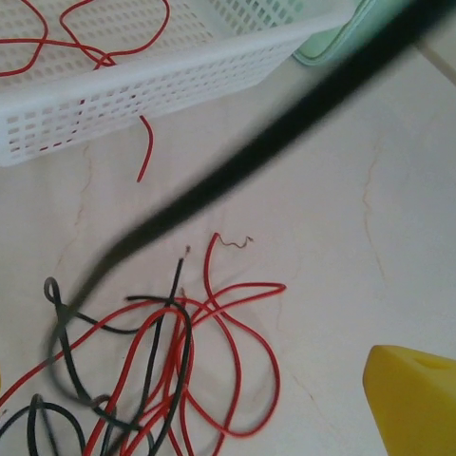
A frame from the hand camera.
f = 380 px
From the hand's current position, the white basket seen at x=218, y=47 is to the right.
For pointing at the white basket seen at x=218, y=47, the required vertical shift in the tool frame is up.
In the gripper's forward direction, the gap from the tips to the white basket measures 8 in.
